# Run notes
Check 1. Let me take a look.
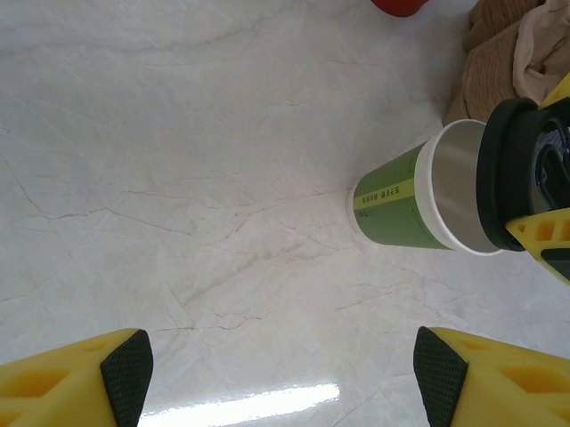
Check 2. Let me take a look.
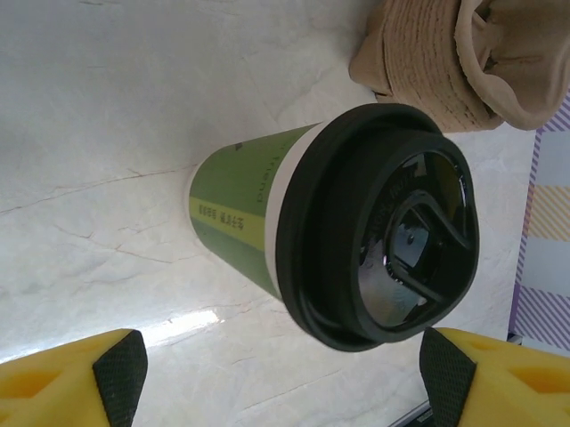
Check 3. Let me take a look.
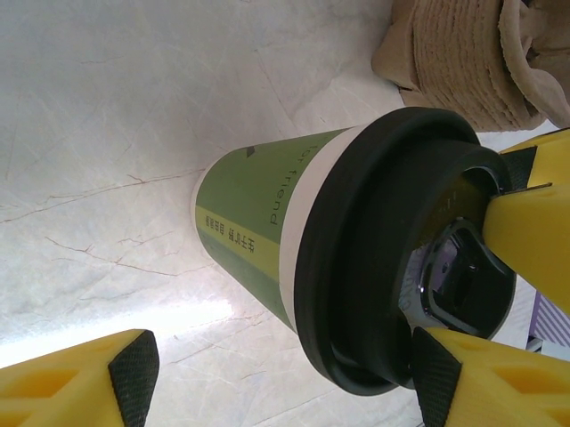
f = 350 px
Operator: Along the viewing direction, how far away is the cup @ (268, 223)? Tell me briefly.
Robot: The scene depth at the cup @ (268, 223) is 10 cm.
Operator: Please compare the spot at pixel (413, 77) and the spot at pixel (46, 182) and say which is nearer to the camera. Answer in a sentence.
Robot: Between the spot at pixel (413, 77) and the spot at pixel (46, 182), the one that comes first in depth is the spot at pixel (46, 182).
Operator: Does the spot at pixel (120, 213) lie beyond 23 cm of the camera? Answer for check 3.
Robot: No.
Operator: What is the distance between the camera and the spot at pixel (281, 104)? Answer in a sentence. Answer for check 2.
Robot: Seen from the camera, the spot at pixel (281, 104) lies at a depth of 23 cm.
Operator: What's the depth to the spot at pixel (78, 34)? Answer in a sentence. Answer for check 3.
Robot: The spot at pixel (78, 34) appears at a camera distance of 14 cm.
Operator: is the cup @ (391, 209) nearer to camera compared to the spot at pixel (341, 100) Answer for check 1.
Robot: Yes.
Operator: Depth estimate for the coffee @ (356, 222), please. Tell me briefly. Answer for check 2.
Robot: The depth of the coffee @ (356, 222) is 10 cm.
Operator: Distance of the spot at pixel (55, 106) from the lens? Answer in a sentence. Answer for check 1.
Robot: The camera sees the spot at pixel (55, 106) at a depth of 23 cm.
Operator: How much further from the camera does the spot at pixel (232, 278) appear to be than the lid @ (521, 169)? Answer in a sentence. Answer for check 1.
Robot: The range offset of the spot at pixel (232, 278) beyond the lid @ (521, 169) is 9 cm.
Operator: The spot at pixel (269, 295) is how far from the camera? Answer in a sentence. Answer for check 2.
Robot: The spot at pixel (269, 295) has a depth from the camera of 24 cm.
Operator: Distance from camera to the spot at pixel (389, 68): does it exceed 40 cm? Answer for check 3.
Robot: No.
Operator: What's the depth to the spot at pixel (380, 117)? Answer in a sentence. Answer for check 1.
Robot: Seen from the camera, the spot at pixel (380, 117) lies at a depth of 34 cm.
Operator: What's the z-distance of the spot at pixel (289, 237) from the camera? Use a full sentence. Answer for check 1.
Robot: The camera's distance to the spot at pixel (289, 237) comes out to 29 cm.
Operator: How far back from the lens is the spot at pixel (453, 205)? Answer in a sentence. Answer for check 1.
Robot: The camera sees the spot at pixel (453, 205) at a depth of 22 cm.
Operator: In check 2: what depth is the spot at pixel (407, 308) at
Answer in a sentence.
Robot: In camera coordinates, the spot at pixel (407, 308) has a depth of 12 cm.
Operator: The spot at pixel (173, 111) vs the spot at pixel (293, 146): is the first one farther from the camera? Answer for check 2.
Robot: Yes.
